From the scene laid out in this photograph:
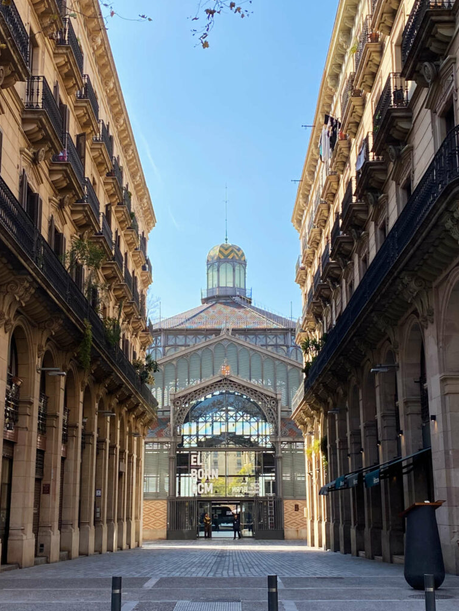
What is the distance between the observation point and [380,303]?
22.6 m

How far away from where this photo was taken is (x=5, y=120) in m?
21.0

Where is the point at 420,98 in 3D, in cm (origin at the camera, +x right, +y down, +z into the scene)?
(505, -549, 2147)

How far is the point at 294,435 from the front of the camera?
185 feet

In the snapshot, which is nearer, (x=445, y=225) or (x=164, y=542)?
(x=445, y=225)

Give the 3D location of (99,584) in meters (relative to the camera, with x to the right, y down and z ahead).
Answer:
(-2.57, 5.51, 15.99)

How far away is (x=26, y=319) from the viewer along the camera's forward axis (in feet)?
72.4

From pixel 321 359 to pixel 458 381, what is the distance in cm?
1735

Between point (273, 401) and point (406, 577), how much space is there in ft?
142

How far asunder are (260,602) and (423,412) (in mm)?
11014

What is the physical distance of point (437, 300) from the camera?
761 inches

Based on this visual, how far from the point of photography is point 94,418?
104 ft

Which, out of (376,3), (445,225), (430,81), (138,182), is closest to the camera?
(445,225)

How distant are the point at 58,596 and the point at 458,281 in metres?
10.5

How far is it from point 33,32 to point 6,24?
6.64 m

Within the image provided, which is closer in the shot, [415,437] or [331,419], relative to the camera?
[415,437]

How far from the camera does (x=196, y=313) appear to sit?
7275 cm

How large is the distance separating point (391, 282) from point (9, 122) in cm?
1079

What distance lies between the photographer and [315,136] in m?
41.9

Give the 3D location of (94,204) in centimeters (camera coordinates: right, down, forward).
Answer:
(-535, -403, 3221)

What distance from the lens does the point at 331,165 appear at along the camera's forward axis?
35186mm

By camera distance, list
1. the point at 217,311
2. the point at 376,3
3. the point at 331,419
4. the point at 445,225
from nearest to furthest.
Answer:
the point at 445,225
the point at 376,3
the point at 331,419
the point at 217,311

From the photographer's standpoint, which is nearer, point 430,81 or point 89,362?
point 430,81
